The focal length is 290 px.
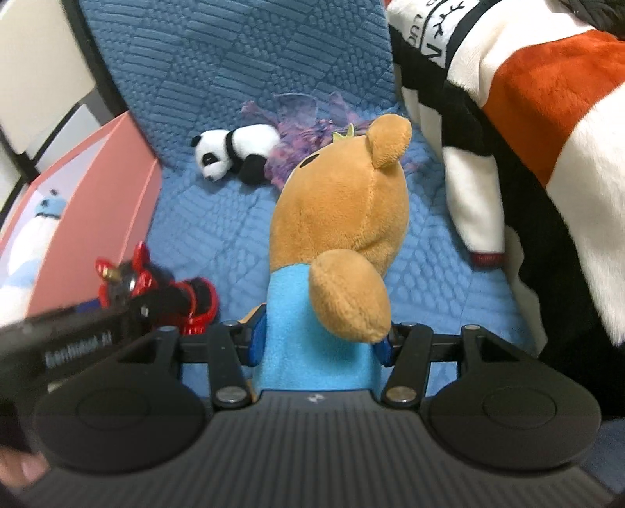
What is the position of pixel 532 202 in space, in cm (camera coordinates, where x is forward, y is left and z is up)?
(16.3, -15.1, 3.4)

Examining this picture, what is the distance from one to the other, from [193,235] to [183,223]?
0.03 m

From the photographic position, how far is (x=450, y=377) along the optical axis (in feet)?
0.56

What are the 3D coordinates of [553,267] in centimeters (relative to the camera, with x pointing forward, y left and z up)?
(14.5, -15.6, -1.1)

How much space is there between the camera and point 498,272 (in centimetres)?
20.2

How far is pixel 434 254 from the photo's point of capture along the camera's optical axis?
8.96 inches

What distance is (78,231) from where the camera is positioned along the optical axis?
0.677 ft

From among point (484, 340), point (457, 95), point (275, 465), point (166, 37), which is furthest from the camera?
point (166, 37)

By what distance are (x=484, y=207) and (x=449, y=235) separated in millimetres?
42

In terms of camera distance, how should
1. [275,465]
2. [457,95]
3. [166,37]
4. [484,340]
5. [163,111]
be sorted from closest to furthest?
1. [275,465]
2. [484,340]
3. [457,95]
4. [166,37]
5. [163,111]

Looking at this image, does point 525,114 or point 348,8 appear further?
point 348,8

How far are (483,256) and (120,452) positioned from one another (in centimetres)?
23.9

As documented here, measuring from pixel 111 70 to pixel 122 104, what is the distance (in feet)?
0.23

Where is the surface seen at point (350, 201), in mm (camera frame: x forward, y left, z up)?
(116, -13, 20)

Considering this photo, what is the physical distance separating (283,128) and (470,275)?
0.27m

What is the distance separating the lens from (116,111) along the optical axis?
0.31m

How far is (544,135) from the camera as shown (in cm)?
12.9

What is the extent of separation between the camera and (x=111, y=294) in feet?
0.50

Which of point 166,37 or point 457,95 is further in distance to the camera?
point 166,37

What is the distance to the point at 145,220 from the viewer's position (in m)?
0.32

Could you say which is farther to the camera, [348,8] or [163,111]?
[163,111]

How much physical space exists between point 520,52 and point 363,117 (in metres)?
0.23

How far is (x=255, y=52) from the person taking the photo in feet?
0.91
